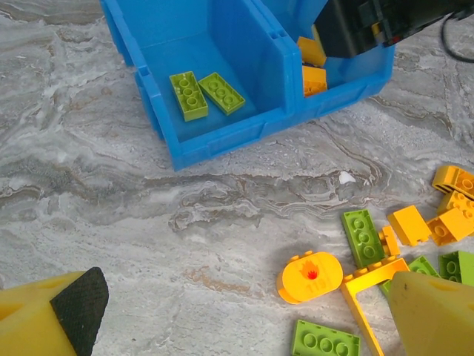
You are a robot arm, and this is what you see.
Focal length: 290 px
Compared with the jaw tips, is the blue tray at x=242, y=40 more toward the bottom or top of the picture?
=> top
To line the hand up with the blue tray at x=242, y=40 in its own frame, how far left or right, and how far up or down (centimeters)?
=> left by 0.3 centimeters, up by 7.1 centimeters
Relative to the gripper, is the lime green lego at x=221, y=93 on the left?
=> yes
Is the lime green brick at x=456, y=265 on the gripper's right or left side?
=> right
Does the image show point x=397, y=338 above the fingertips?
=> no
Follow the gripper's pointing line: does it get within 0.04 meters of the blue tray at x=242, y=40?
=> no
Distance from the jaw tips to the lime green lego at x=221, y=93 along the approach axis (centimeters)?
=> roughly 34.1 centimeters
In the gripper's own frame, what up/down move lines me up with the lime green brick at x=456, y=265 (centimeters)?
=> down by 14.8 centimeters
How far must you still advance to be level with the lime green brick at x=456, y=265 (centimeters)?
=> roughly 17.6 centimeters
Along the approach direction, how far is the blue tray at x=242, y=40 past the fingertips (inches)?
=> roughly 13.0 inches
